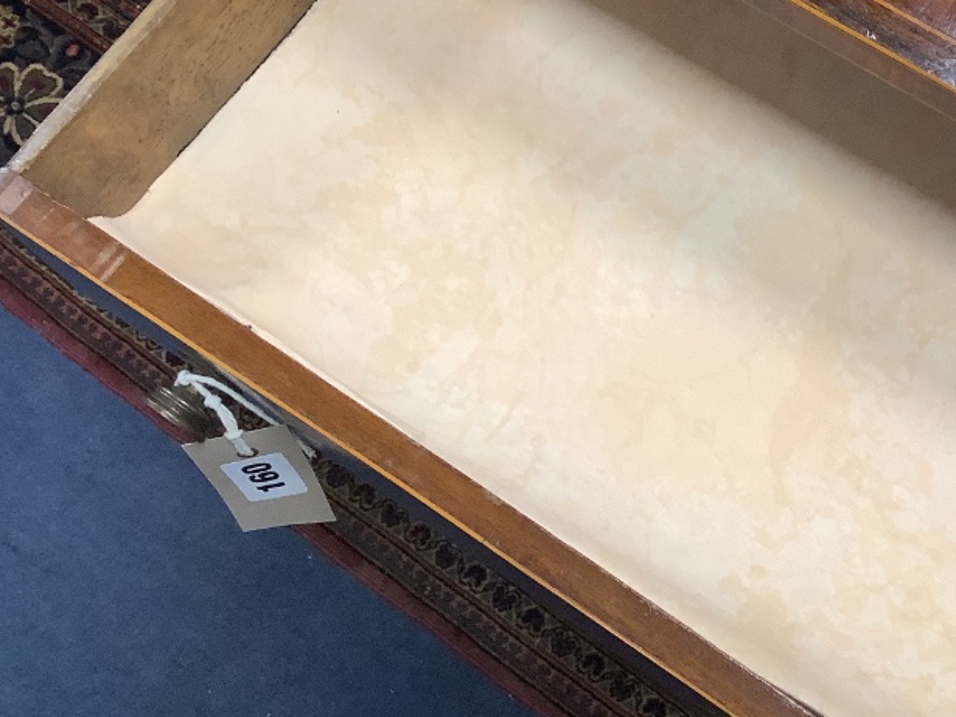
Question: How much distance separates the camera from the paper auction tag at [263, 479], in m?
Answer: 0.869

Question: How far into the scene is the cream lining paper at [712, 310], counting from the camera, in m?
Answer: 0.871

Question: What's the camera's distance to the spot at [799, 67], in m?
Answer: 0.923

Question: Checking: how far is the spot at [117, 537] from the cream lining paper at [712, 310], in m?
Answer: 0.474

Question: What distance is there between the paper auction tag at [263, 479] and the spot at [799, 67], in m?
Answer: 0.389

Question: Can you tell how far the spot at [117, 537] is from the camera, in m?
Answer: 1.062

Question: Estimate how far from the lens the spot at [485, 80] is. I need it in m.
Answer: 0.919

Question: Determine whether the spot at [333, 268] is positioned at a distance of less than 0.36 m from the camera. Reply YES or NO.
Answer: NO.

